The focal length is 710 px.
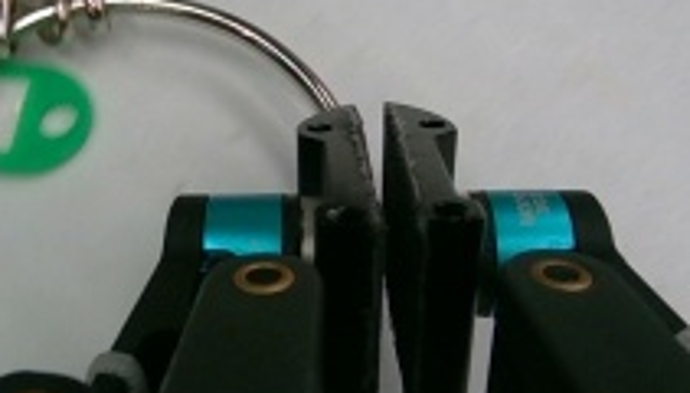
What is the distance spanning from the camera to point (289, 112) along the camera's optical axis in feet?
0.419

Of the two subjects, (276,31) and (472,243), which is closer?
(472,243)

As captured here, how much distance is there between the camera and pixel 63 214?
11.6cm

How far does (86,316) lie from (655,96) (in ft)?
0.353

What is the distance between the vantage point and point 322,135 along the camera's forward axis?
0.092m

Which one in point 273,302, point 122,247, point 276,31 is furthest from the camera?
point 276,31

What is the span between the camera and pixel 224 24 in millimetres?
131

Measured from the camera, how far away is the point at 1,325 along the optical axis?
108 mm

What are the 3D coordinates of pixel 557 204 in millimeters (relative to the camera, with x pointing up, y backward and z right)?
(-1, -81, 24)

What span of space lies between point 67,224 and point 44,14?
0.134ft

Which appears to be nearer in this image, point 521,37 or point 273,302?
point 273,302

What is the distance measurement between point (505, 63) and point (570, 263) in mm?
70

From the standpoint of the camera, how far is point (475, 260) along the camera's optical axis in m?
0.077

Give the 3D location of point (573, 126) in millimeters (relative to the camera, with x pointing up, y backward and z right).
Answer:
(13, -130, 41)

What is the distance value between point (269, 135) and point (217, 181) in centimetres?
1.3

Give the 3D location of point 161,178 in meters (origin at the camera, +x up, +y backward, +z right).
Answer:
(0.003, -0.120, -0.031)

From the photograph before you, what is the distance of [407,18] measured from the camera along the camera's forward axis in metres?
0.139

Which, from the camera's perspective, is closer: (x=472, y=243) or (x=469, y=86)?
(x=472, y=243)

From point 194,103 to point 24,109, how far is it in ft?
0.099

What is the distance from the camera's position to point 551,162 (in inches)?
4.99

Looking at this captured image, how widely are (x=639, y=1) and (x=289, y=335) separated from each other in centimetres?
11.6

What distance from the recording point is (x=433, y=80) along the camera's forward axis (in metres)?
0.133

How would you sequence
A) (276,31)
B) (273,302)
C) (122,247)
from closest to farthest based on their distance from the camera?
(273,302), (122,247), (276,31)
